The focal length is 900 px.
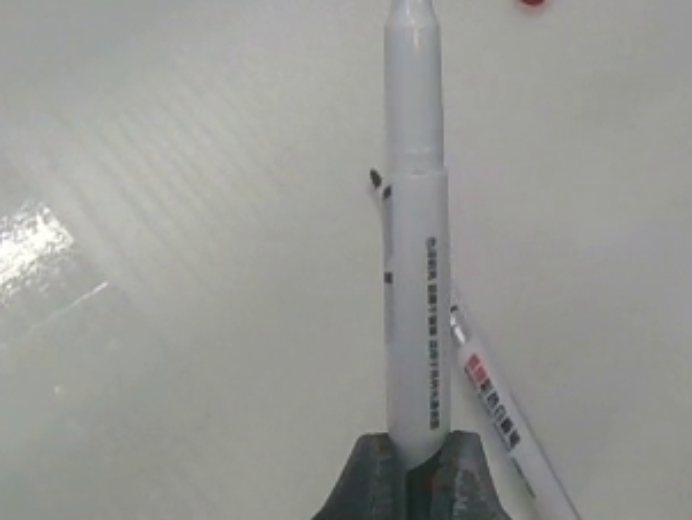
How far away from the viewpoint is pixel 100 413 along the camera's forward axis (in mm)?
250

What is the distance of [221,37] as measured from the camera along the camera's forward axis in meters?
0.297

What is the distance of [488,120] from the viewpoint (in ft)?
1.005

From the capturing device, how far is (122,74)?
286 mm

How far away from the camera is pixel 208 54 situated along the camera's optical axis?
0.966ft

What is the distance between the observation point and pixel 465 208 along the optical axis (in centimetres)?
29.3

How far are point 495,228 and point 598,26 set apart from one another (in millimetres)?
98

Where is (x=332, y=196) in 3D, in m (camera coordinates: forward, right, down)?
(0.285, -0.004, -0.020)

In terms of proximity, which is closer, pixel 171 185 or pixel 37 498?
pixel 37 498

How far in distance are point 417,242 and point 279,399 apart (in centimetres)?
13.8

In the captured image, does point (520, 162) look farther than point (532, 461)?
Yes

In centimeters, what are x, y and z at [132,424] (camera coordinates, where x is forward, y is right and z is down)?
(25.1, -5.7, 4.5)

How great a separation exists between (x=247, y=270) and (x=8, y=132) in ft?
0.256

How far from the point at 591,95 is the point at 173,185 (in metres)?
0.150

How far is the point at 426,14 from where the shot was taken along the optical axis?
0.131m

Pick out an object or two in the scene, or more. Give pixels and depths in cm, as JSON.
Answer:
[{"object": "uncapped pen", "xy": [412, 205], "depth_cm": 13.2}]

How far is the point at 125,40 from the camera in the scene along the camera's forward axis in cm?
29.1
